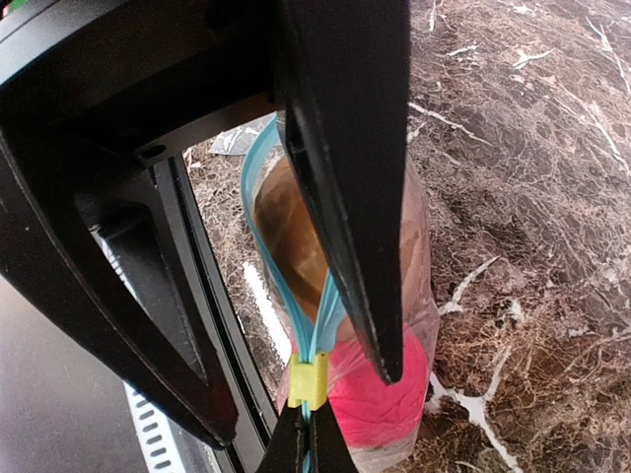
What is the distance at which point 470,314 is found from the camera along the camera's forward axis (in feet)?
0.633

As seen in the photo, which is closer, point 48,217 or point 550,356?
point 48,217

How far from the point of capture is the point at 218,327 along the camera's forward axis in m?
0.247

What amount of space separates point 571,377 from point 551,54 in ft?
1.037

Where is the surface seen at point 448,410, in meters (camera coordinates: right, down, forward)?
(0.085, 0.104, 0.172)

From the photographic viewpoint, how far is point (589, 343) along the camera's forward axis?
155 millimetres

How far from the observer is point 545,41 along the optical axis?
0.267 m

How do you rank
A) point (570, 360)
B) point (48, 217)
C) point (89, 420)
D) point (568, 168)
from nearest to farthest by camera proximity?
point (48, 217)
point (570, 360)
point (568, 168)
point (89, 420)

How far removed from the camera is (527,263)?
7.58 inches

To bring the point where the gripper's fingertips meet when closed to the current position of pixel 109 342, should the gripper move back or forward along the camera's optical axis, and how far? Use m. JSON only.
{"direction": "back", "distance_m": 0.046}

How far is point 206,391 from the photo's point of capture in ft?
0.207

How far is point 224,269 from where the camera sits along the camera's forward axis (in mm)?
267

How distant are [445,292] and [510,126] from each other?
15.7 cm

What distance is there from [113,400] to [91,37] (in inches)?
11.97

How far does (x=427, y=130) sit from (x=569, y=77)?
0.176m

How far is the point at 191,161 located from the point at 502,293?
31.4cm

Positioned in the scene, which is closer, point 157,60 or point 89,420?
point 157,60

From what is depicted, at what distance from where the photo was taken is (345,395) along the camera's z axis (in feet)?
0.413

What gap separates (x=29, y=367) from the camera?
29.6cm

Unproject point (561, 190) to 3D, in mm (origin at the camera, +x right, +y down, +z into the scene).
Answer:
(192, -35, 203)

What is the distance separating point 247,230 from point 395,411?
0.187 meters

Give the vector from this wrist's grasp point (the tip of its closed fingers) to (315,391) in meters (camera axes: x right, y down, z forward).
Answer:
(0.002, -0.011, -0.011)

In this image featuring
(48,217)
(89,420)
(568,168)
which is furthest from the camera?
(89,420)

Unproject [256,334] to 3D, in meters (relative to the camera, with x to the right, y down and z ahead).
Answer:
(-0.035, 0.070, 0.234)

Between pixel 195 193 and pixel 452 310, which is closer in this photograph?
pixel 452 310

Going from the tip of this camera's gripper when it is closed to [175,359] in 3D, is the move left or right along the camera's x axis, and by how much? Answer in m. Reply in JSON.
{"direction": "left", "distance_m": 0.025}

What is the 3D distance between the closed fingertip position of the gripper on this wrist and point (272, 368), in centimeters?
13.3
